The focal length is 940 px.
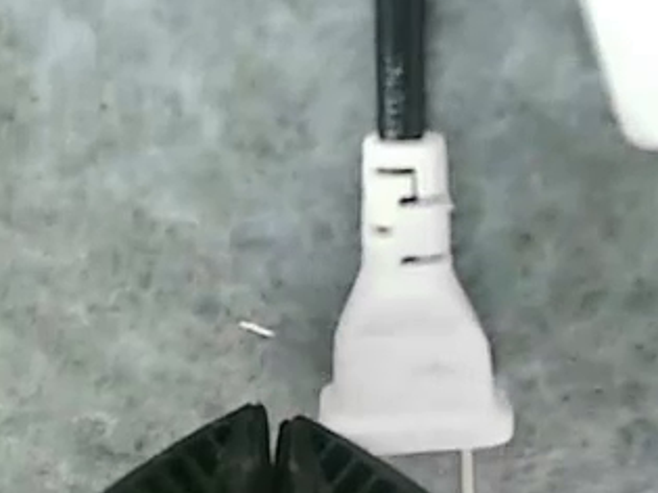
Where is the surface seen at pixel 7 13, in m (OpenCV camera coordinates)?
(-0.035, -0.026, 0.106)

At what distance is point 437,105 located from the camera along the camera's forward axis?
10.7 cm

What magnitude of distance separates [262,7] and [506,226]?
3.8cm

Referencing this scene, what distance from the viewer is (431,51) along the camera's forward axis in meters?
0.104

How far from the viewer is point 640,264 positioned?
115mm

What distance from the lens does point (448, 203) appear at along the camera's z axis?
0.362ft

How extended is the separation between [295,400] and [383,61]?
0.164 ft

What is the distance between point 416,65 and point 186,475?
5.3 cm

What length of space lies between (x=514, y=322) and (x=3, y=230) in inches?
2.60

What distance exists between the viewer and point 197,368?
0.420ft

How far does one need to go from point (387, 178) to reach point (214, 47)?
0.079 ft

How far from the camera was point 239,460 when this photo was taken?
0.358ft

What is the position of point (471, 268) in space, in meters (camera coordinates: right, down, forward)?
(0.018, 0.003, 0.117)

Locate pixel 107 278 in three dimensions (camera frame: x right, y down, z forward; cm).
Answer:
(-2.9, 0.4, 12.2)

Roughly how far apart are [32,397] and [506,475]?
0.223 ft

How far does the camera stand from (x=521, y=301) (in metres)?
0.119

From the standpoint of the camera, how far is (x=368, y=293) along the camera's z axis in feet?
0.372

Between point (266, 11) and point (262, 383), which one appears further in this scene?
point (262, 383)

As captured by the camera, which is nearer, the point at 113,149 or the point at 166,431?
the point at 113,149

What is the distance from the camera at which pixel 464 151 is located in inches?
4.32
